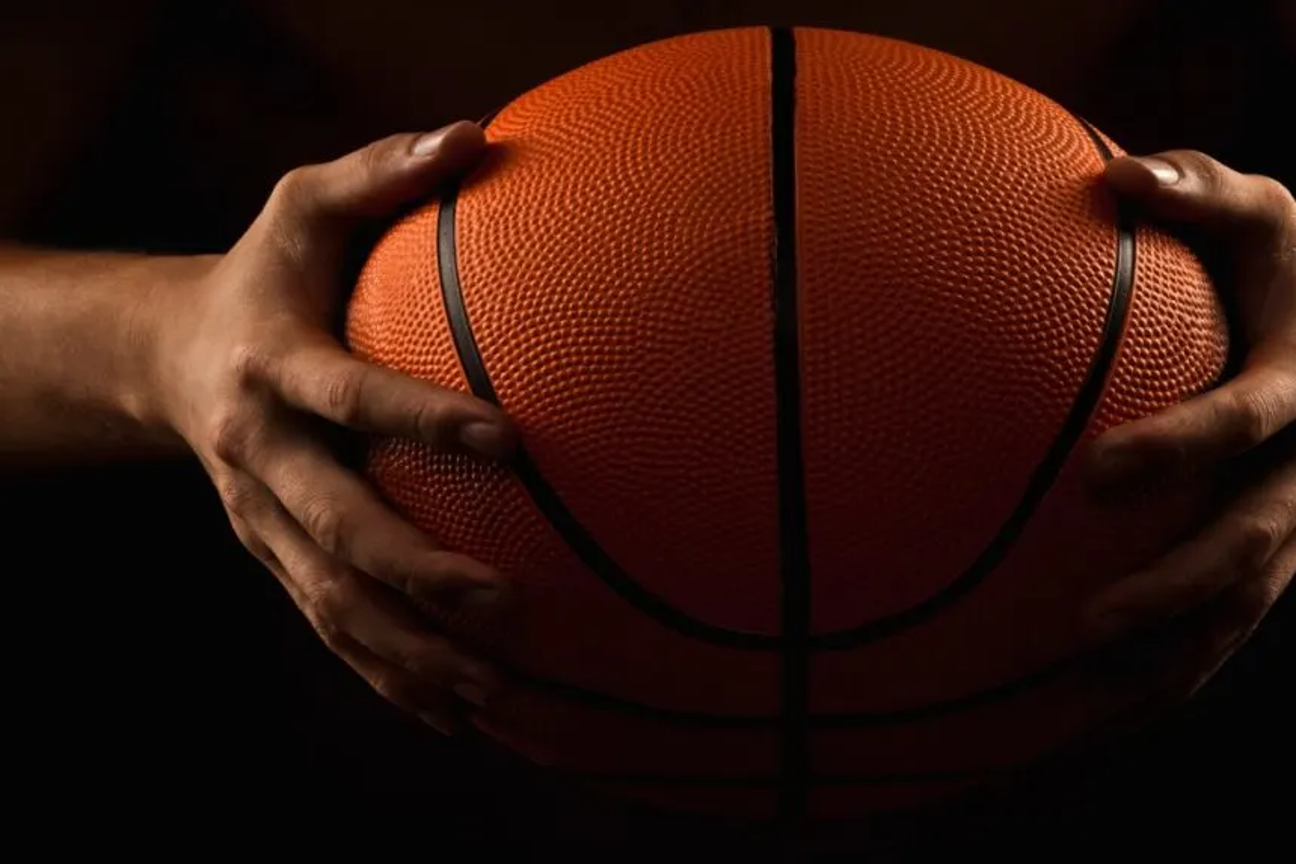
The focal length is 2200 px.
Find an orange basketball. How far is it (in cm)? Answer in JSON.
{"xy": [786, 412], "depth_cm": 61.5}
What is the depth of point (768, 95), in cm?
65.7
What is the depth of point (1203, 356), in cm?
65.9
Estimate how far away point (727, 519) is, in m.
0.62
